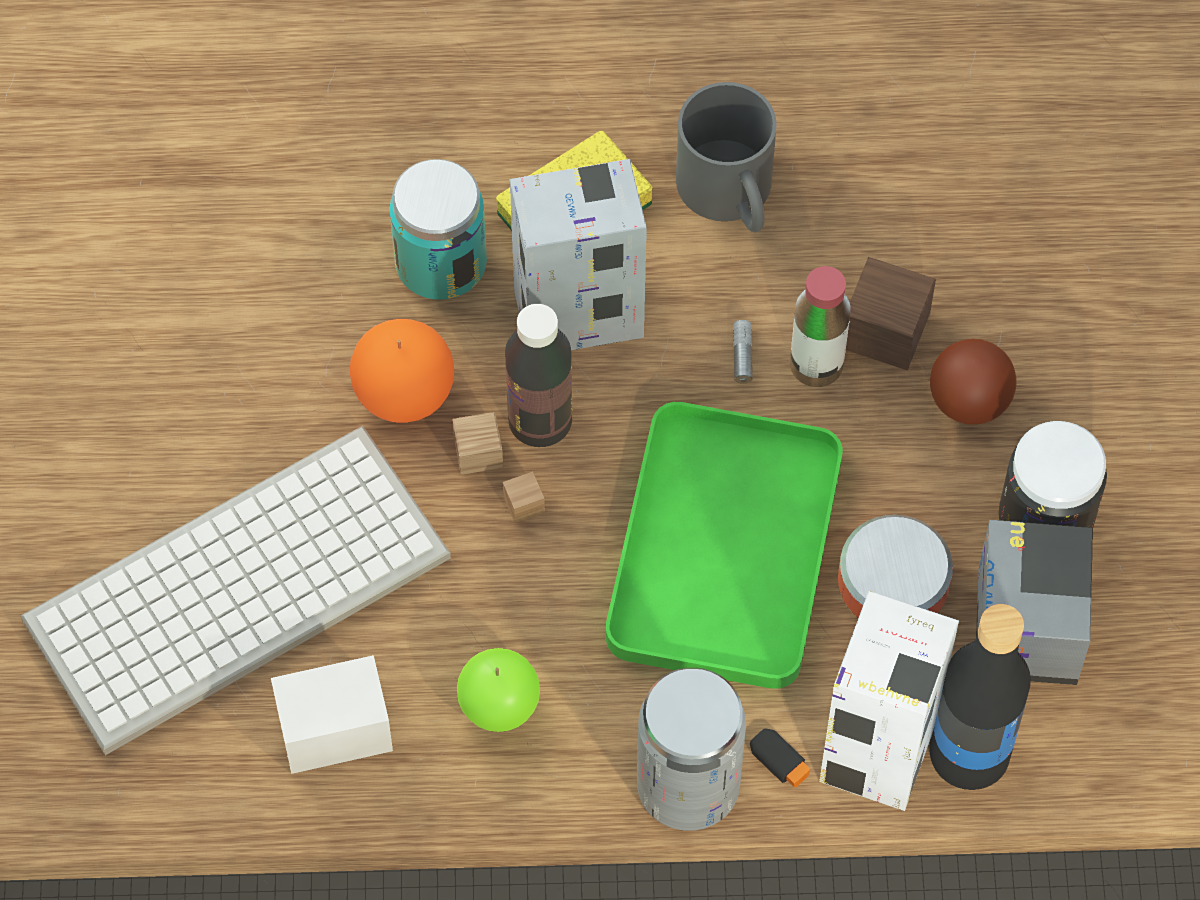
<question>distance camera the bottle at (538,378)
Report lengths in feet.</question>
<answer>8.6 feet</answer>
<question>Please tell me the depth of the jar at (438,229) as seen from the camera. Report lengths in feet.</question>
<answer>8.8 feet</answer>
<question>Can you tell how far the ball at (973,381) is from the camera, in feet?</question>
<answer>8.8 feet</answer>
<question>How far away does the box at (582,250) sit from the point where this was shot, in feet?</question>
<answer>8.6 feet</answer>
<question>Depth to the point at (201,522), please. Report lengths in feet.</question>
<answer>8.7 feet</answer>
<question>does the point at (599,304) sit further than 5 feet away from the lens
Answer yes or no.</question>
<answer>yes</answer>
